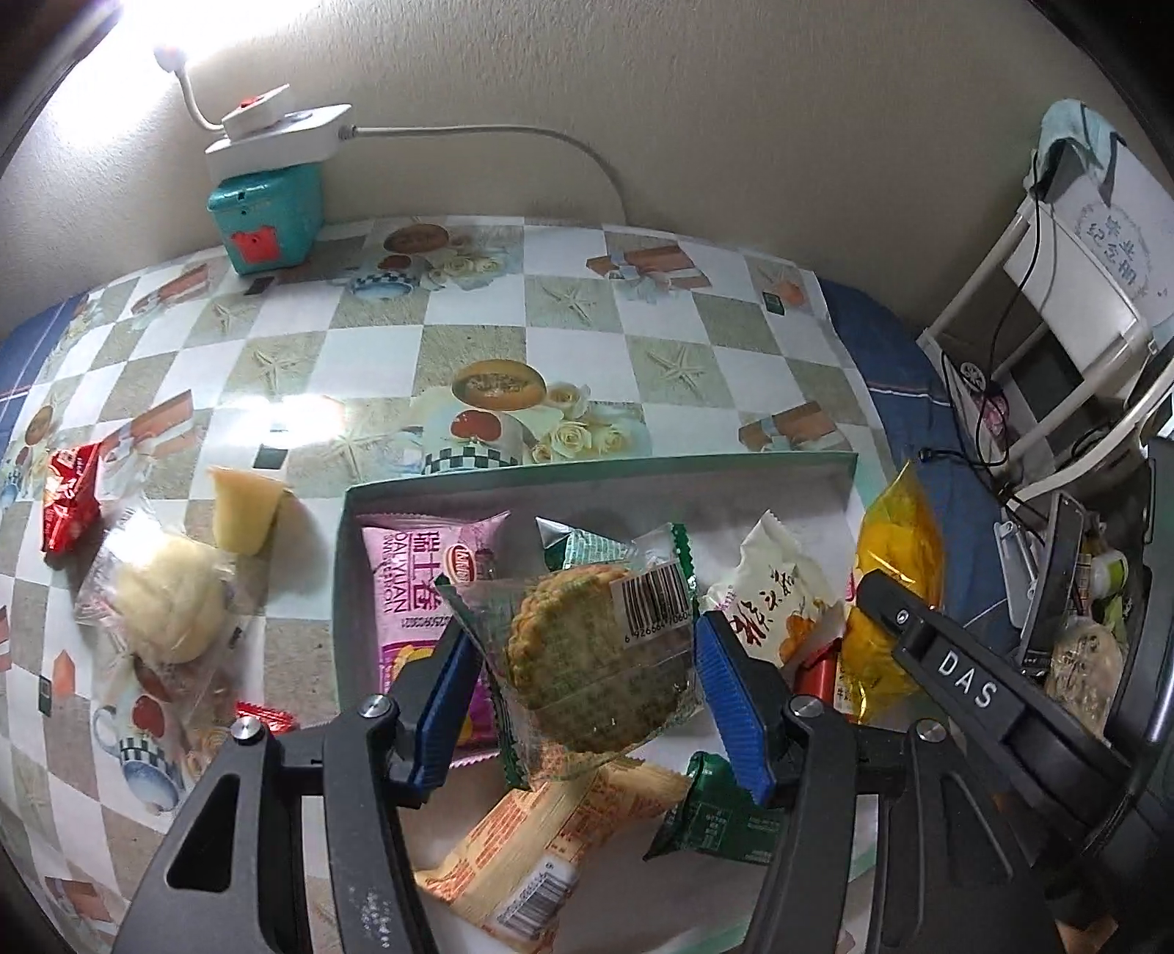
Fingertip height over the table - 6.9 cm
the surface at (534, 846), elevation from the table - 4.4 cm
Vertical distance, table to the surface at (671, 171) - 6.8 cm
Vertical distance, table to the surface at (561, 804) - 4.4 cm
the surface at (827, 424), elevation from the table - 0.0 cm
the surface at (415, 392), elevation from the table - 0.0 cm
